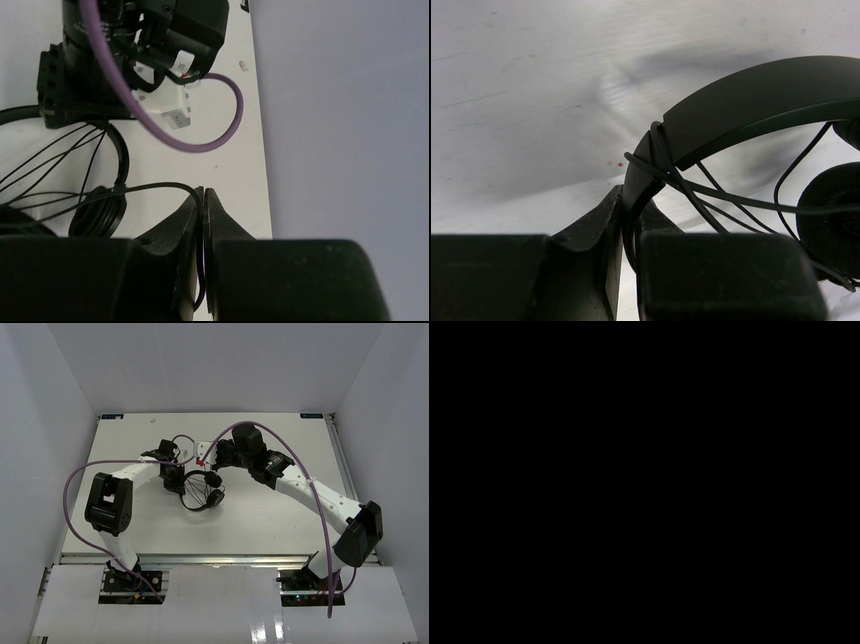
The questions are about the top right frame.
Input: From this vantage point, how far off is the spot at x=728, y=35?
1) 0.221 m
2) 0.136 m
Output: 2) 0.136 m
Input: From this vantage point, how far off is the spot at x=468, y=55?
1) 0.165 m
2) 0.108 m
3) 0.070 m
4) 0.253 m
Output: 2) 0.108 m
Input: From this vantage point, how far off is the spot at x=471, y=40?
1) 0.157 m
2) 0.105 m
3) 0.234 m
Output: 2) 0.105 m
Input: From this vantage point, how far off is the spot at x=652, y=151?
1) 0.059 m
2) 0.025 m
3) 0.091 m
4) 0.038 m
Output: 3) 0.091 m
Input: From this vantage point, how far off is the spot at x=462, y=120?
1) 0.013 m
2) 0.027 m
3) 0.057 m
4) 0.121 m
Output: 4) 0.121 m
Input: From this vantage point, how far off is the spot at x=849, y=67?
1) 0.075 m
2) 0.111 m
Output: 1) 0.075 m
